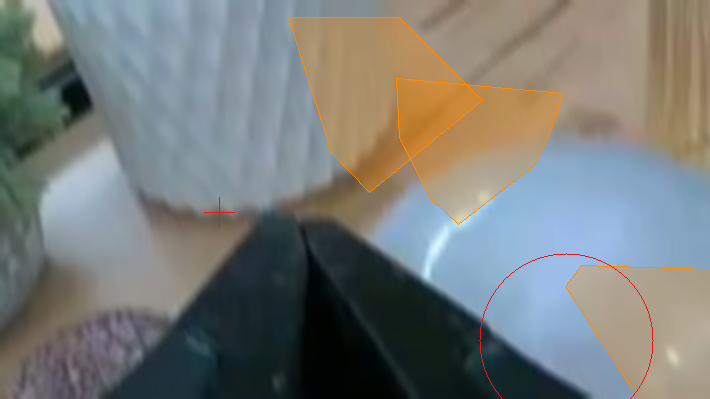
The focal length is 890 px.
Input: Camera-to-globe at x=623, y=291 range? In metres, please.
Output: ~0.101 metres
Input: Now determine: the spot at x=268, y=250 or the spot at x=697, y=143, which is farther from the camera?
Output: The spot at x=697, y=143
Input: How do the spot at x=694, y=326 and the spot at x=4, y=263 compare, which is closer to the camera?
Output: The spot at x=694, y=326
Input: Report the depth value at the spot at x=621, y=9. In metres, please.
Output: ~0.395 metres
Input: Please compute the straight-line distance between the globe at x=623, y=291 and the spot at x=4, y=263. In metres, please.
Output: ~0.235 metres
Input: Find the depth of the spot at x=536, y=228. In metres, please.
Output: ~0.106 metres
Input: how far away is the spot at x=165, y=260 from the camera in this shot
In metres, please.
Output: ~0.324 metres
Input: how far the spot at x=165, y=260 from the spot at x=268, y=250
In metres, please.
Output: ~0.240 metres
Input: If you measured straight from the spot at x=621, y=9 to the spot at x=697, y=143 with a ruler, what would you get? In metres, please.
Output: ~0.152 metres
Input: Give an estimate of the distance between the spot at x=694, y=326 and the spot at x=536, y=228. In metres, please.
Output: ~0.018 metres
